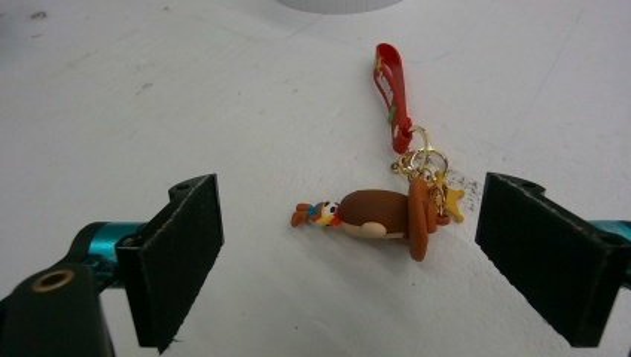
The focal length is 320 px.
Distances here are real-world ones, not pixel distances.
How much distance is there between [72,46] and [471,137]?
0.37m

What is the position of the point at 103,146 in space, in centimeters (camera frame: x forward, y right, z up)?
(22.6, -14.9, 2.3)

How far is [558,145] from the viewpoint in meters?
0.20

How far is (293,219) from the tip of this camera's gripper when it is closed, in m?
0.06

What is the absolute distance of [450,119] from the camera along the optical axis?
0.22m

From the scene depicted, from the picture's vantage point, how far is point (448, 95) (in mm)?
231

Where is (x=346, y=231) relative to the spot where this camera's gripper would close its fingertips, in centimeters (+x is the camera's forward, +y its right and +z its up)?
(4.5, 0.6, -1.7)

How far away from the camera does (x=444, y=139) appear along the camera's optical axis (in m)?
0.21

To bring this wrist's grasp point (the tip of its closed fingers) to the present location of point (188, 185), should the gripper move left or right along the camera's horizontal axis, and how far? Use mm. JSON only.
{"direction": "left", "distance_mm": 44}

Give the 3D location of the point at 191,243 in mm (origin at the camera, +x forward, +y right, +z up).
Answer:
(82, -31, -16)

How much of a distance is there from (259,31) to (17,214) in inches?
9.24

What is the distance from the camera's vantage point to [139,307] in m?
0.07

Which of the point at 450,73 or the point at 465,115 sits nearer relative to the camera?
the point at 465,115

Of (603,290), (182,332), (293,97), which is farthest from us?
(293,97)

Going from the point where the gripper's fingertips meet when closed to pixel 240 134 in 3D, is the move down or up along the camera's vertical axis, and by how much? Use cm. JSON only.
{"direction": "up", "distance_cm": 3.9}

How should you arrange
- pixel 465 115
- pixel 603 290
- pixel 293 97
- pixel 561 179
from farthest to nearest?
pixel 293 97, pixel 465 115, pixel 561 179, pixel 603 290

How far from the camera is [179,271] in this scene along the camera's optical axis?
0.07m

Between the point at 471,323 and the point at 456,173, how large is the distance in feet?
0.28

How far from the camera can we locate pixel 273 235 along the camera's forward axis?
173 mm

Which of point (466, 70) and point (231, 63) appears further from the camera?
point (231, 63)

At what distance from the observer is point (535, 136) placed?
202 mm

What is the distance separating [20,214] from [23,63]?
0.653 feet

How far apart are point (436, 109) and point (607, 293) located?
0.18 meters

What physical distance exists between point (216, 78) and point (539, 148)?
0.24m

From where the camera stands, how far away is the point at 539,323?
13.7 cm

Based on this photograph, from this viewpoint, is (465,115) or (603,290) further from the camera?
(465,115)

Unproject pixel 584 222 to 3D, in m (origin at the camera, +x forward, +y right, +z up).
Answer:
(0.069, 0.058, -0.009)
